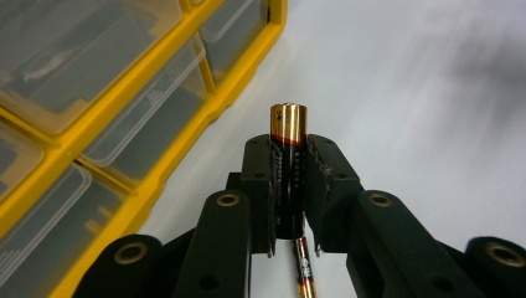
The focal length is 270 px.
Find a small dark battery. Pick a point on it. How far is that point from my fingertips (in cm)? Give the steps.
Where the fingertips would meet: at (285, 167), depth ~ 11.4 cm
Small dark battery: at (287, 113), depth ~ 9.1 cm
Ahead = object depth - fingertip depth = 9.1 - 11.4 = -2.3 cm
Right of the fingertips ~ -0.1 cm
Down from the fingertips ~ -1.9 cm
Total distance = sqrt(ahead**2 + right**2 + down**2) = sqrt((-2.3)**2 + (-0.1)**2 + (-1.9)**2) = 3.0 cm
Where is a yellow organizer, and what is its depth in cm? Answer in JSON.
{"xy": [53, 142], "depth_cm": 14.5}
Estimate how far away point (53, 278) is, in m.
0.196
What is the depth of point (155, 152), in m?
0.236
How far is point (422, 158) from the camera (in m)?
0.269
